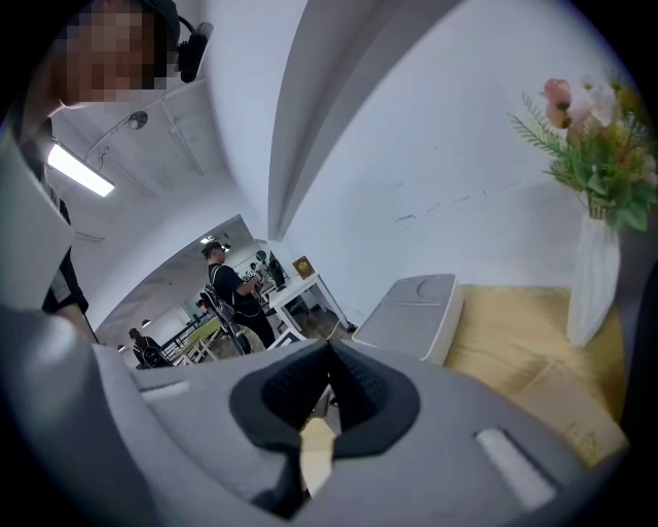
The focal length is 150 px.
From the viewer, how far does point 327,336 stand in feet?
6.728

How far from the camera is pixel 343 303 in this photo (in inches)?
62.05

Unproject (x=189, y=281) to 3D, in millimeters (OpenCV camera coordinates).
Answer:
(-5035, 697, 4483)

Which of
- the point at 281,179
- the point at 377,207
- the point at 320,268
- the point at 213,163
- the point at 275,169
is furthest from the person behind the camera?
the point at 213,163

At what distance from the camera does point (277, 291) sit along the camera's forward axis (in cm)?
208.0

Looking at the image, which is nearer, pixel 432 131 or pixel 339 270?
pixel 432 131

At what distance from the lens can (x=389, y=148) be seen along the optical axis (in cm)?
36.6

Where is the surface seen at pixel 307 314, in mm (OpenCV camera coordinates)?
(-430, 1068, 3065)

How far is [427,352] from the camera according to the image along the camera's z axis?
21.9cm

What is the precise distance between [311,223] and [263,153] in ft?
1.886

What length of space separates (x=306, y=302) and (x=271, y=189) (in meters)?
2.431

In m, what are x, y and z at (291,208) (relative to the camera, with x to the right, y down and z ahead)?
(-0.326, -0.468, 1.289)

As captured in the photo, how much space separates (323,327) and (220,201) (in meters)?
2.819

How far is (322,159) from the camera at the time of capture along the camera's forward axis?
0.619 m

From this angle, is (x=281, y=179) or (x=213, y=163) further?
(x=213, y=163)

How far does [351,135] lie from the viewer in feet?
1.421

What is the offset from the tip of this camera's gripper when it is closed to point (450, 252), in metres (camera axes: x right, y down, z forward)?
(0.360, -0.081, 0.276)

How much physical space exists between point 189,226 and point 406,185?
3226mm

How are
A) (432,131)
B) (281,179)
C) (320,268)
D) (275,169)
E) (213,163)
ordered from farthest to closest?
(213,163) → (320,268) → (281,179) → (275,169) → (432,131)

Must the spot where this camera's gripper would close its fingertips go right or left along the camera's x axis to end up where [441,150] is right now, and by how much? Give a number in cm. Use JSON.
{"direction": "right", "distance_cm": 26.5}

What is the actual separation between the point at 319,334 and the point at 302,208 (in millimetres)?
1854

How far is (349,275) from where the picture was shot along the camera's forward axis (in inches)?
42.74

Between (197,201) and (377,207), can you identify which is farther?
(197,201)

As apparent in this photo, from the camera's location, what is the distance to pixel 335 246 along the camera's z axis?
1.004 metres

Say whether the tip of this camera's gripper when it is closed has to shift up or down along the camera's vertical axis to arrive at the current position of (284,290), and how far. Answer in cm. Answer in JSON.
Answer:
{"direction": "down", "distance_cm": 30.5}

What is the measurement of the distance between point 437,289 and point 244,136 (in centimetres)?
125.0

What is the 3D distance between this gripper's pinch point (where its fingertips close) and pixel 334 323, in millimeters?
2309
